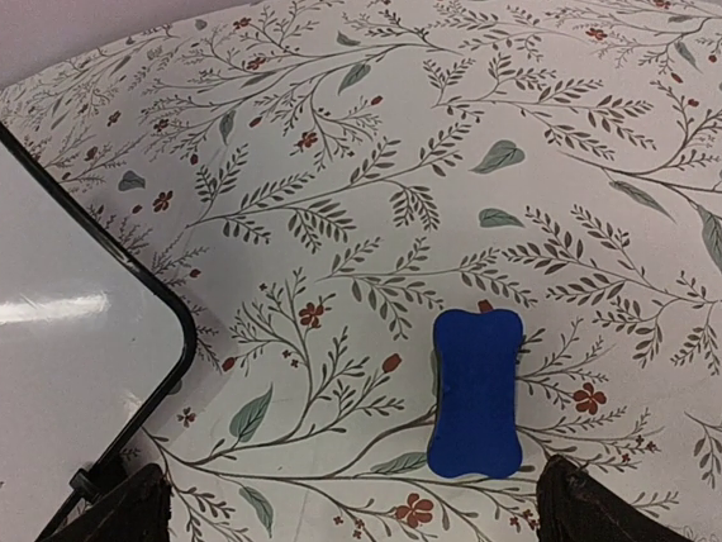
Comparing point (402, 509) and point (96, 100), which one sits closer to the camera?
point (402, 509)

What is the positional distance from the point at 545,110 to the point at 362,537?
24.6 centimetres

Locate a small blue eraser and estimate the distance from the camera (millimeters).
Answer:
[475, 391], 161 millimeters

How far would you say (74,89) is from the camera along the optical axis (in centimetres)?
38.6

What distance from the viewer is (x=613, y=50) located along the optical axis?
0.236m

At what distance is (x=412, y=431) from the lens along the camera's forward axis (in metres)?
0.180

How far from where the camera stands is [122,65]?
37.2 centimetres

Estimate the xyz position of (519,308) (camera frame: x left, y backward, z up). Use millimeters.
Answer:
(-73, -190, -17)

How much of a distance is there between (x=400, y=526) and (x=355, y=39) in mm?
309

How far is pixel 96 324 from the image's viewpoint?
0.557 ft

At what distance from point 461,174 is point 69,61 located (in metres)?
0.531

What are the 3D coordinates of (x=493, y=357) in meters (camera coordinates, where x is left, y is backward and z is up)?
(-0.053, -0.165, -0.035)

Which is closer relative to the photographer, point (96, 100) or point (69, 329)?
point (69, 329)

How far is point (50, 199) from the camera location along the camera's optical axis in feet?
0.510

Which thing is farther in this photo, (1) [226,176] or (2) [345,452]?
(1) [226,176]

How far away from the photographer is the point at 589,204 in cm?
20.1

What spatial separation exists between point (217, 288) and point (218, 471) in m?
0.100

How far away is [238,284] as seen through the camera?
0.230 metres
